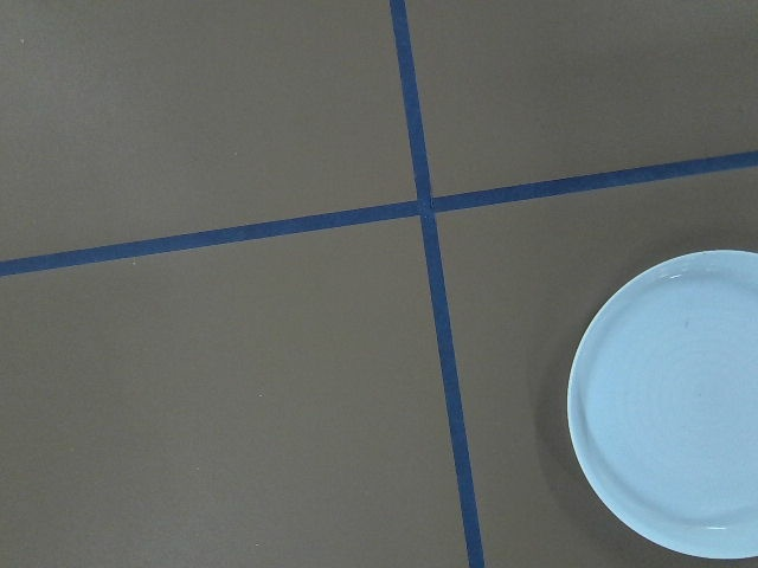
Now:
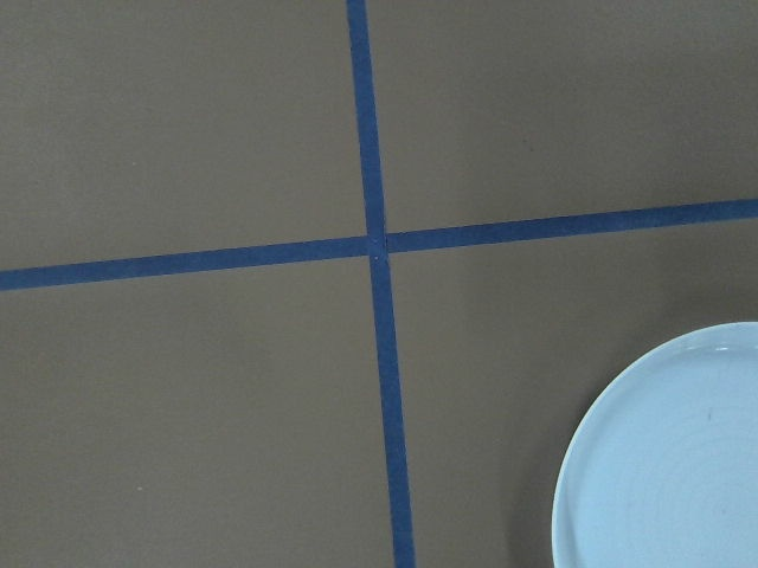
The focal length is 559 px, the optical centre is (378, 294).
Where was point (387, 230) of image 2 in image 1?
[433, 195]
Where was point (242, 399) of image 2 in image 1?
[330, 328]
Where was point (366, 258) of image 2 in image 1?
[418, 217]
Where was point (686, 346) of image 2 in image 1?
[666, 272]
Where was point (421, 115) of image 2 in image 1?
[455, 104]
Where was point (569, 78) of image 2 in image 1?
[571, 67]
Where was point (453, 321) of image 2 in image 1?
[486, 262]
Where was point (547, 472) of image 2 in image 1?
[562, 372]
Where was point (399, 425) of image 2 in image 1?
[449, 342]
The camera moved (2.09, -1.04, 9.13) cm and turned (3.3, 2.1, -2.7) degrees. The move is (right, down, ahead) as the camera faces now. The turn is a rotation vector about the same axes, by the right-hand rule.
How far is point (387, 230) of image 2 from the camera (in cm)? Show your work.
In image 1: (433, 195)
Lens distortion: small
Corrected for the turn = (433, 195) rotated by (-3.3, -2.1, 2.7) degrees = (416, 230)
Parallax in x = 416 − 387 = 29 px
Pixels from centre = 416 − 378 = 38 px
Depth = (focal length × move right − pixels from centre × move ahead) ÷ parallax = (559 × 2.09 − 38 × 9.13) ÷ 29 = (1168.31 − 346.94) ÷ 29 = 821.37 ÷ 29 = 28.3 cm
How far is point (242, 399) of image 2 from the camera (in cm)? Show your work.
In image 1: (330, 328)
Lens distortion: small
Corrected for the turn = (330, 328) rotated by (-3.3, -2.1, 2.7) degrees = (307, 358)
Parallax in x = 307 − 242 = 65 px
Pixels from centre = 307 − 378 = -71 px
Depth = (focal length × move right − pixels from centre × move ahead) ÷ parallax = (559 × 2.09 − (-71) × 9.13) ÷ 65 = (1168.31 − (-648.23)) ÷ 65 = 1816.54 ÷ 65 = 27.9 cm
